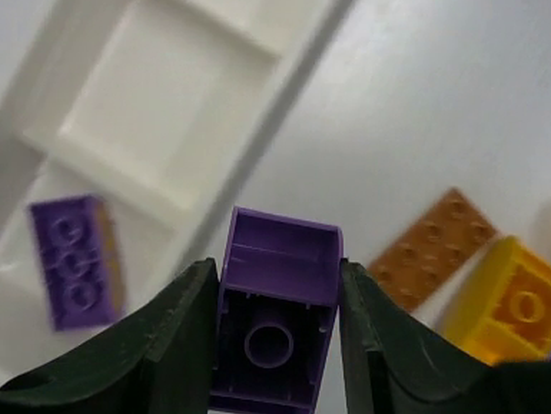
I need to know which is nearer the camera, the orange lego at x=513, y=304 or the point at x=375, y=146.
The orange lego at x=513, y=304.

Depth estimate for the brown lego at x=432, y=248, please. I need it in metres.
0.270 m.

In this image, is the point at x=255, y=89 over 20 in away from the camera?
Nope.

